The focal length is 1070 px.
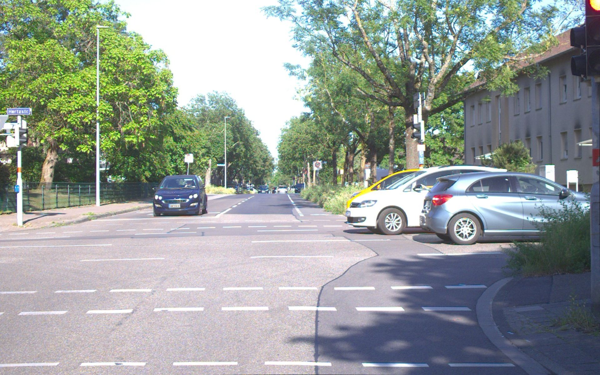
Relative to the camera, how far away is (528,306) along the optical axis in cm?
1164

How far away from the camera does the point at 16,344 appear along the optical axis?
9.44m

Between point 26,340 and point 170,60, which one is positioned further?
point 170,60

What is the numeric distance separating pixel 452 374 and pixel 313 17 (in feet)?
105

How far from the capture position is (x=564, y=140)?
5418cm

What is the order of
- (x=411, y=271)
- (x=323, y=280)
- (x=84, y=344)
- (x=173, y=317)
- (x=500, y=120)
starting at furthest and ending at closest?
(x=500, y=120)
(x=411, y=271)
(x=323, y=280)
(x=173, y=317)
(x=84, y=344)

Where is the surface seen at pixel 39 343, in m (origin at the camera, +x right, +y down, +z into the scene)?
(-2.27, 1.40, 9.42)

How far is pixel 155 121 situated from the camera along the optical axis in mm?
52837

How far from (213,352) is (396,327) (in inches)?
89.3

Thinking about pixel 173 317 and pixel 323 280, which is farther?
pixel 323 280

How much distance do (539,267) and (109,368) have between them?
756 centimetres

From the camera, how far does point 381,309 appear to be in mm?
11537

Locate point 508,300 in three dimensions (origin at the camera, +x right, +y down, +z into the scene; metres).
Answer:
(2.41, 1.33, 12.23)

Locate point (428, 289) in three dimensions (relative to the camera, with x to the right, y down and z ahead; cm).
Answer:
(163, 131, 1336)

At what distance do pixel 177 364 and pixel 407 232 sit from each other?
53.6 ft

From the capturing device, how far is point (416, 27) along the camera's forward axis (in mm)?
38787

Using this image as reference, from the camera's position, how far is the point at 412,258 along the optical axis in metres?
18.1

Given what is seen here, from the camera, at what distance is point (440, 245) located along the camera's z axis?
2104 centimetres

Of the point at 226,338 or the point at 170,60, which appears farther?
the point at 170,60

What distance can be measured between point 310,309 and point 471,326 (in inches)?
72.7

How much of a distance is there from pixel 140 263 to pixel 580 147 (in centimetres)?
3815

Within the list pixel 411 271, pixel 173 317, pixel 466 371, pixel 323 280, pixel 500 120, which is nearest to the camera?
pixel 466 371

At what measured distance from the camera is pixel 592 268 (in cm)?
1387
